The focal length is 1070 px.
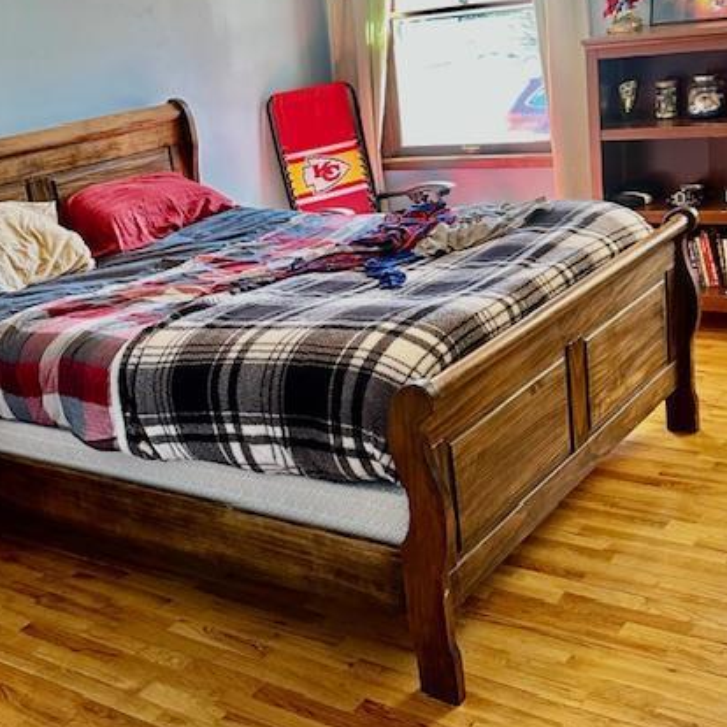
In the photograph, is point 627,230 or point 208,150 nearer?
point 627,230

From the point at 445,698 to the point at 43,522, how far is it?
1.38 m

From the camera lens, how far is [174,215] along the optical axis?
4.01 m

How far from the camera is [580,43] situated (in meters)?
4.46

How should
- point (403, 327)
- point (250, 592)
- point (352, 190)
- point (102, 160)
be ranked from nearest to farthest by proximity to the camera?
point (403, 327), point (250, 592), point (102, 160), point (352, 190)

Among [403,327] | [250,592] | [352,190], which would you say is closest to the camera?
[403,327]

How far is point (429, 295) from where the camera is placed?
8.62 ft

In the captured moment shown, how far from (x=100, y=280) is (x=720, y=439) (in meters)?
2.01

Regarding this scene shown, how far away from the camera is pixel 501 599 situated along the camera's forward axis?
2.66m

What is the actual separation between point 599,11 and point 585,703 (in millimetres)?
3183

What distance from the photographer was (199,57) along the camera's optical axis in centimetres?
455

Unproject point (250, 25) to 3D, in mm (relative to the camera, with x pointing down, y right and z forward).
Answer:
(-1530, -513, 4787)

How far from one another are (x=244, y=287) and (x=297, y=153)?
1.98 metres

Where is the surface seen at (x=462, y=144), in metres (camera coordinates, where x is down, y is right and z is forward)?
(-1.05, 0.47, 5.09)

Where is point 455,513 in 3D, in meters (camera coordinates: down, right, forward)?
(0.31, 0.19, 2.27)

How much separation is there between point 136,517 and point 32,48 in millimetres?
1983

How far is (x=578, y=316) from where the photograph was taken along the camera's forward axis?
2.70 meters

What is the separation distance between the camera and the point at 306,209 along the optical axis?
16.1 feet

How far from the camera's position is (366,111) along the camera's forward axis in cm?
511

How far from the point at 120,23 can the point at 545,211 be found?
6.48 ft

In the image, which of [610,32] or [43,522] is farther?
[610,32]

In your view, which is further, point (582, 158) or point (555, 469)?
point (582, 158)

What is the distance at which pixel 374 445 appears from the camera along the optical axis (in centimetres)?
220
